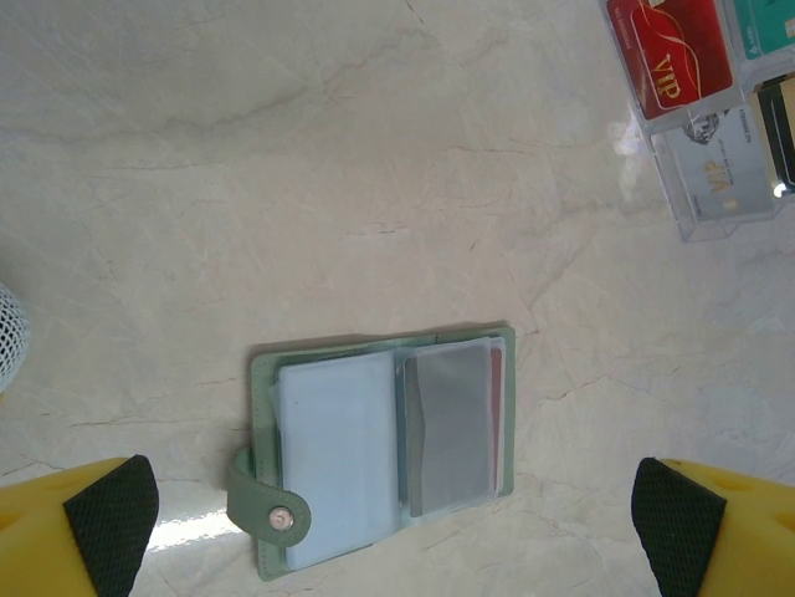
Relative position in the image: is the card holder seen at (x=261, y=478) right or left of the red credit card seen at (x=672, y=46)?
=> left
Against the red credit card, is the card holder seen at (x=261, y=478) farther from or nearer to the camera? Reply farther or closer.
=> closer
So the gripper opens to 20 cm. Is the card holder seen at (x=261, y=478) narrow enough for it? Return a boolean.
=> True
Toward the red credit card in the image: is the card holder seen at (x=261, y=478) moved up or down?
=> up
